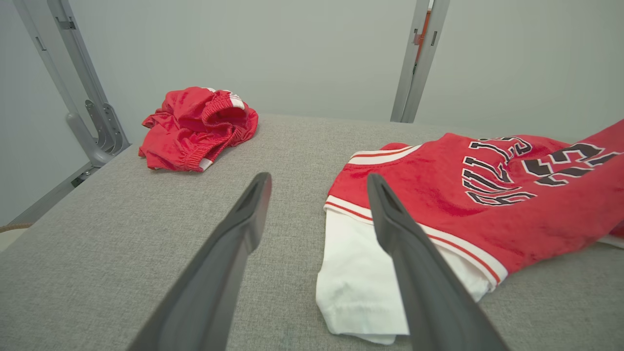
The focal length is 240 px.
Has point (138, 21) got more than 400 millimeters of space between it and the camera? (yes/no)
Yes.
point (119, 59) or point (515, 244) nearer to camera
Point (515, 244).
Pick the farther one: point (171, 231) or point (377, 83).
Point (377, 83).
What's the camera's distance to point (406, 221)?
78 millimeters.
